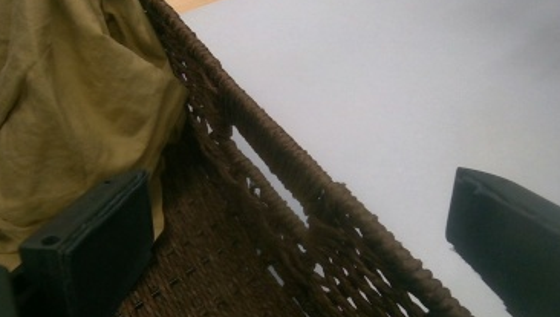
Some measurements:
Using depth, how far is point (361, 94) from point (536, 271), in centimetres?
28.7 centimetres
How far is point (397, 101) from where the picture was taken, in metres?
0.339 metres
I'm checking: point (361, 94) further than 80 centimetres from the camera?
no
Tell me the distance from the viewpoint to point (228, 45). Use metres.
0.374 metres
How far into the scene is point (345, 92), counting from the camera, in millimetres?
341 millimetres
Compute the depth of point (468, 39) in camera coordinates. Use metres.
0.415 metres
